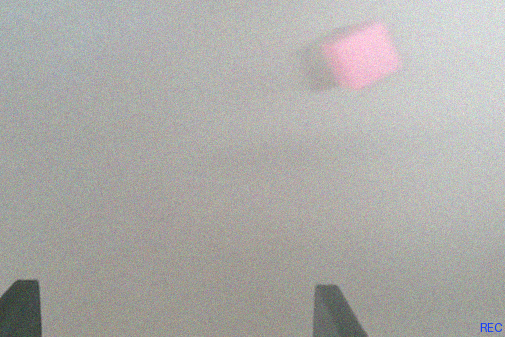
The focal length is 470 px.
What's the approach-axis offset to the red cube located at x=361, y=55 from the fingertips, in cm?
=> 37.9
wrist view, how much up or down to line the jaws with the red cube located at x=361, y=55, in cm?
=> up by 11.8
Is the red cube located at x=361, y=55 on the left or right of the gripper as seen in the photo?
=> right
